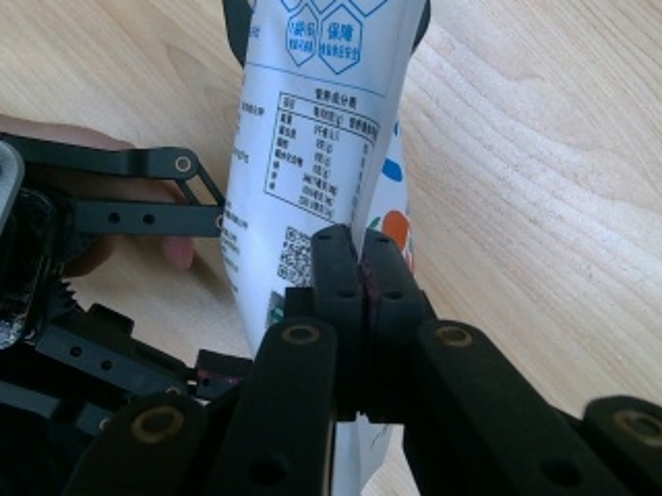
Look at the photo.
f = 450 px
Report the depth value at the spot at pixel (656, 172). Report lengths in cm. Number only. 24.2
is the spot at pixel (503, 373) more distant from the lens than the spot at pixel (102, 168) Nope.
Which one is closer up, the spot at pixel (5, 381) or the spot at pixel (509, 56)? spot at pixel (5, 381)
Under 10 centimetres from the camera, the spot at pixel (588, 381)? Nope.
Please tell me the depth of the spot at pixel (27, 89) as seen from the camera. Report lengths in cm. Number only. 24.4
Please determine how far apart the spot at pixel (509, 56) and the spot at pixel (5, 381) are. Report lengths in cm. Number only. 26.1
